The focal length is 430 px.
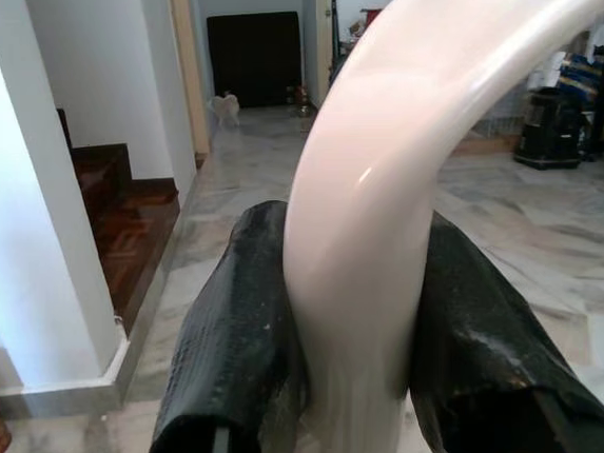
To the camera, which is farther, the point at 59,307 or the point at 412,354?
the point at 59,307

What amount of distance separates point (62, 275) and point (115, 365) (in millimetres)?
304

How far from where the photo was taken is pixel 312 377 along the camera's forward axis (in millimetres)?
67

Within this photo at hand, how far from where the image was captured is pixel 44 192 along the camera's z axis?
816 mm

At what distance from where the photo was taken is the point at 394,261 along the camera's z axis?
0.186 ft

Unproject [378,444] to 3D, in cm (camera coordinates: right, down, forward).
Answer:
(1.4, 4.0, 7.9)

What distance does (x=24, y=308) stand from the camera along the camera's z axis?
90.5 cm

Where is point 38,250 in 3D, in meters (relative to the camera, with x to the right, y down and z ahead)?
(-0.534, 0.048, 0.852)

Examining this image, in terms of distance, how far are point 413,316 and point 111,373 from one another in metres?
1.137

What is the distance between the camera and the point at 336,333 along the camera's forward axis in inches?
2.40

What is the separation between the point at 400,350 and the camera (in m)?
0.067

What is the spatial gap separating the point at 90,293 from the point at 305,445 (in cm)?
101.4

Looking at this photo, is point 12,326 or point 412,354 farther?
point 12,326

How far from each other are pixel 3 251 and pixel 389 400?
0.989 metres

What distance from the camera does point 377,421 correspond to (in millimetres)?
75

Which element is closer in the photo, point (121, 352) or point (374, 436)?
point (374, 436)

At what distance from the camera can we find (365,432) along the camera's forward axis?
7.4cm
